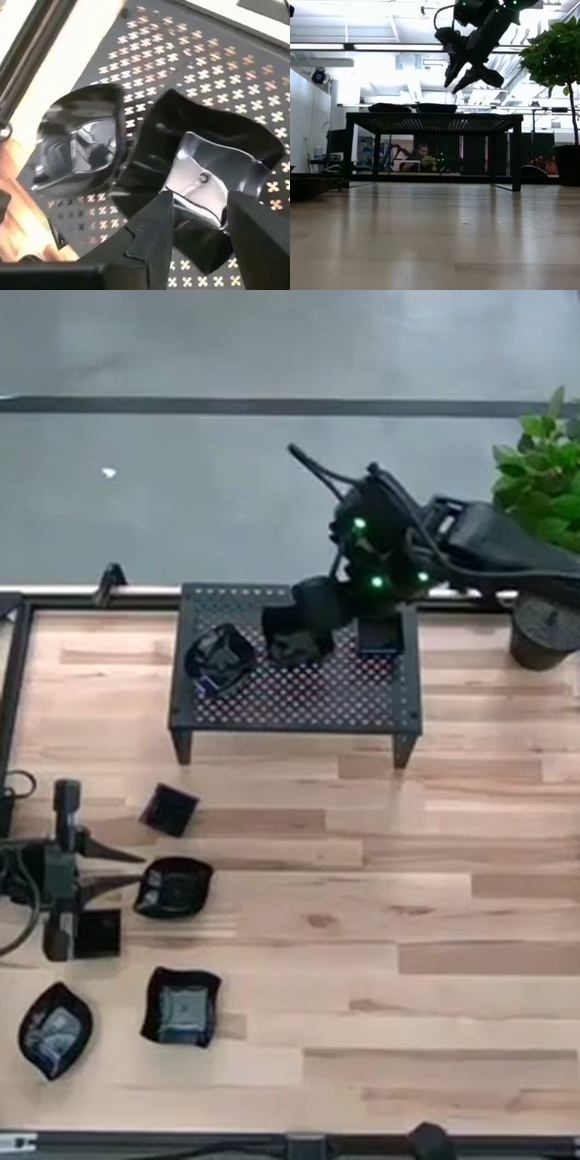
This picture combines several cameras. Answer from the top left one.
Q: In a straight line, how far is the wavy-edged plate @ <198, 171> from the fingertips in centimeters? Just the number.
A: 6.0
